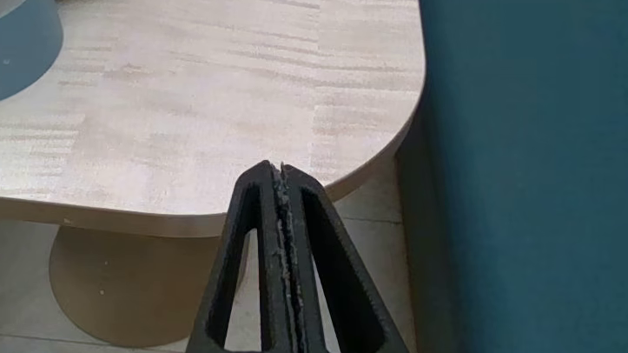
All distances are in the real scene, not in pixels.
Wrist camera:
Please determine how far apart the spot at pixel (446, 243) and the spot at pixel (34, 330) are. ~75.5 centimeters
Measure the straight-line distance from the spot at pixel (139, 70) to the spot at pixel (23, 298). approx 85.5 centimeters
Depth estimate for the spot at pixel (23, 298), please. The spot at pixel (23, 298) sits about 99.5 centimeters away.
Please report the distance between the lens and the spot at pixel (446, 243). Looks like 70.5 centimeters.
Estimate the distance between the camera and the spot at pixel (34, 330). Maybe 96.0 centimeters.
Could you estimate how far the spot at pixel (611, 54) is from the camera? It's roughly 86.5 centimeters from the lens.
